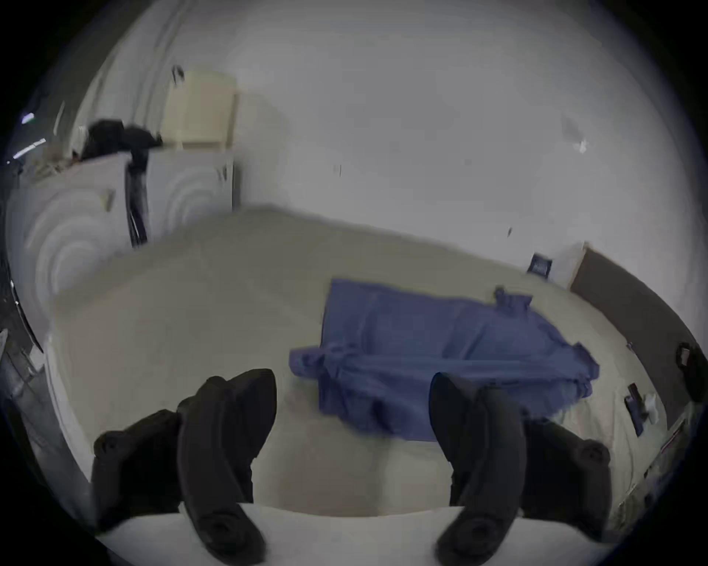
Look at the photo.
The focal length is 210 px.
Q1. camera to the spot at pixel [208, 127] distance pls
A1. about 72.4 centimetres

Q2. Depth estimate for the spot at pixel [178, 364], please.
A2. about 18.6 centimetres

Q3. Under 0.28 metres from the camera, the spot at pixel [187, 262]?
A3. nope

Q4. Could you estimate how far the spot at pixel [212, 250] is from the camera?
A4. about 44.4 centimetres

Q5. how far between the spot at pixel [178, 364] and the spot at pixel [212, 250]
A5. about 34.7 centimetres

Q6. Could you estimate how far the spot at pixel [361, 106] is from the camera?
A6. about 78.2 centimetres

